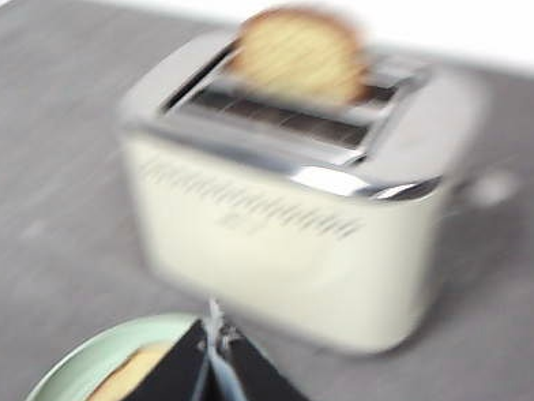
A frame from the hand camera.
Query: Judging from the image, how far is the dome-topped slice located at (299, 52) from the plate located at (59, 386)?
a) 31.2 cm
b) 14.5 cm
c) 67.2 cm
d) 144.5 cm
Result: a
Query: Compare the depth of the plate and the toaster; which is closer to the camera?
a) the plate
b) the toaster
Result: b
Query: Give your best guess for how wide the dome-topped slice is.
a) 6.7 cm
b) 14.6 cm
c) 1.4 cm
d) 3.1 cm
Result: a
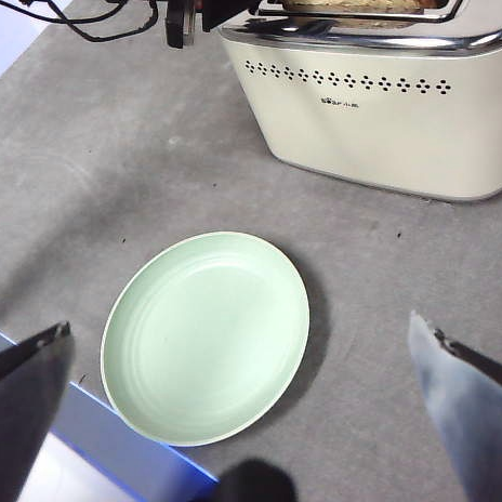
Query: Give your best guess for how wide the plate is.
a) 19.6 cm
b) 13.1 cm
Result: a
